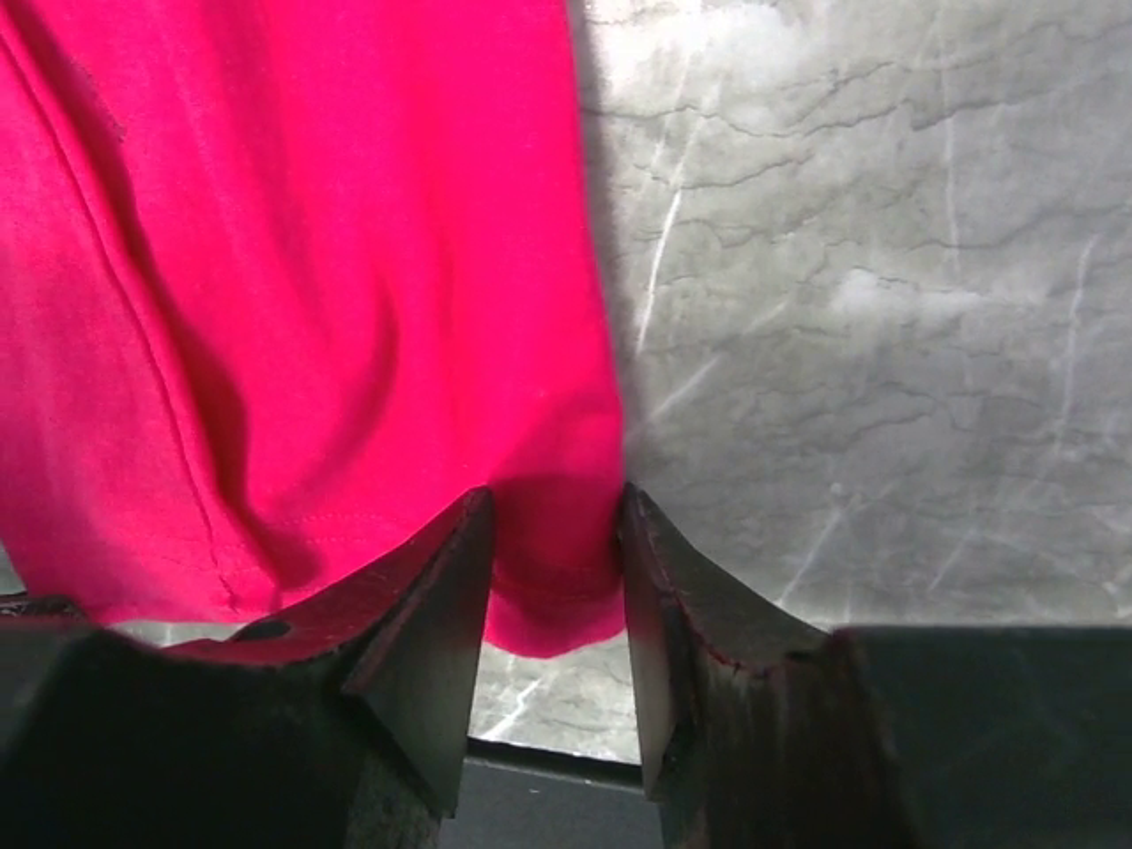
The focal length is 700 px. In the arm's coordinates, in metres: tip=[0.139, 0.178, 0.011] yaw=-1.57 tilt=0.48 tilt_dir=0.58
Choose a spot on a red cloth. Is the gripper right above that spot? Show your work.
Red cloth: pixel (301, 296)
Where the gripper would land: (555, 507)
Error right in the picture ≈ -0.048 m
Error up in the picture ≈ 0.046 m
Picture right, in the arm's axes = (cos(yaw), sin(yaw)) = (cos(-1.57), sin(-1.57)) = (0.001, -1.000)
Picture up, in the arm's axes = (-sin(yaw), cos(yaw)) = (1.000, 0.001)
Move = error right × picture right + error up × picture up = -0.048 × (0.001, -1.000) + 0.046 × (1.000, 0.001) = (0.046, 0.048) m
Goal = tip + move = (0.139, 0.178) + (0.046, 0.048) = (0.185, 0.226) m
Length of the move = √(0.046² + 0.048²) = 0.066 m
Lined up (within 0.02 m)? 0.066 ≥ 0.02, so no
